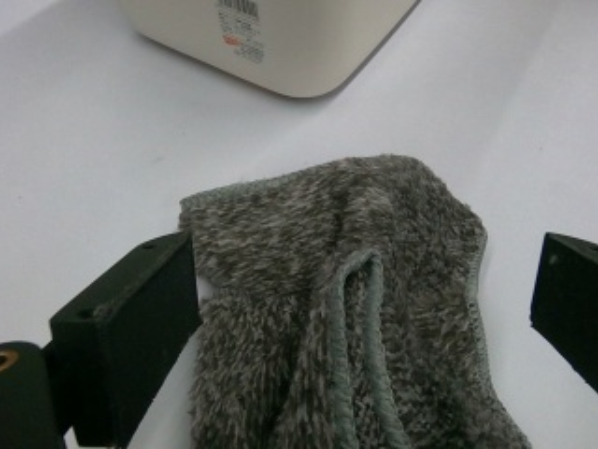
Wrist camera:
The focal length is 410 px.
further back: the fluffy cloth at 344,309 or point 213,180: point 213,180
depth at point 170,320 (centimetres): 8.4
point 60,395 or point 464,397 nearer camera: point 60,395
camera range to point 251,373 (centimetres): 12.7
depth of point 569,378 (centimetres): 15.9
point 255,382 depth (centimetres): 12.4
